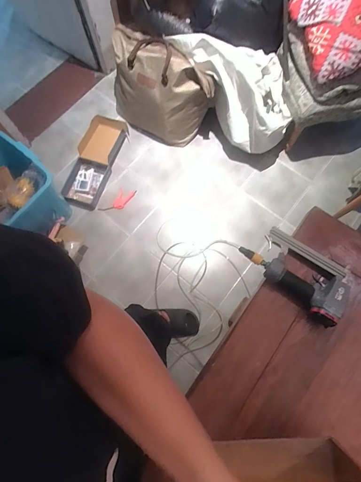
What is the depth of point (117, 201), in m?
1.60
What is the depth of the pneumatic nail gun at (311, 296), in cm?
70.0
